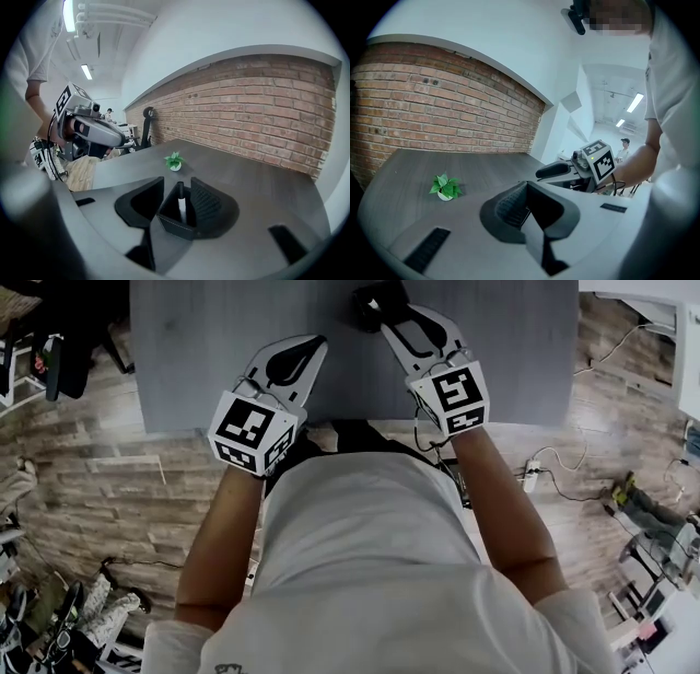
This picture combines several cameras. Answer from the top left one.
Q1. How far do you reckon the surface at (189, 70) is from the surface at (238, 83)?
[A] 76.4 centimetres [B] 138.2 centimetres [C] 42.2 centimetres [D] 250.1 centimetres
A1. [C] 42.2 centimetres

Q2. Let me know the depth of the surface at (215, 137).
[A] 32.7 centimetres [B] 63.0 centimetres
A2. [B] 63.0 centimetres

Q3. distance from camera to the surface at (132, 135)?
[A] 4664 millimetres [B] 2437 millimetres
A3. [B] 2437 millimetres

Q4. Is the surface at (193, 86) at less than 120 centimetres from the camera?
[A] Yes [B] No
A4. [A] Yes

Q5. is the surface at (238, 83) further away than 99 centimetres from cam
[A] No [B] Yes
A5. [A] No

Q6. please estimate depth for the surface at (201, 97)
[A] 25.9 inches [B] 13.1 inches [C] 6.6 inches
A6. [A] 25.9 inches

